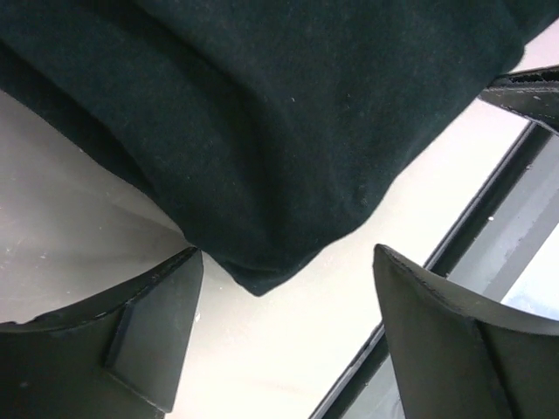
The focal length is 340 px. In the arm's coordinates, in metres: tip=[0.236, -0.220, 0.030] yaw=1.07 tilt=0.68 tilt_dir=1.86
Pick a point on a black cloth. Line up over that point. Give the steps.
Black cloth: pixel (266, 120)
Spot straight below the gripper: (265, 235)
Gap right in the image ≈ -0.021 m
Gap up in the image ≈ 0.064 m
Image right, in the arm's axes = (cos(yaw), sin(yaw)) = (cos(1.07), sin(1.07)) = (0.480, 0.877)
Image up, in the arm's axes = (-sin(yaw), cos(yaw)) = (-0.877, 0.480)
Move = gap right * image right + gap up * image up = -0.021 * (0.480, 0.877) + 0.064 * (-0.877, 0.480) = (-0.066, 0.012) m
New position = tip + move = (0.236, -0.220) + (-0.066, 0.012) = (0.170, -0.208) m
Distance to move = sqrt((-0.066)^2 + 0.012^2) = 0.067 m
Already lined up (within 0.02 m)? 0.067 >= 0.02, so no
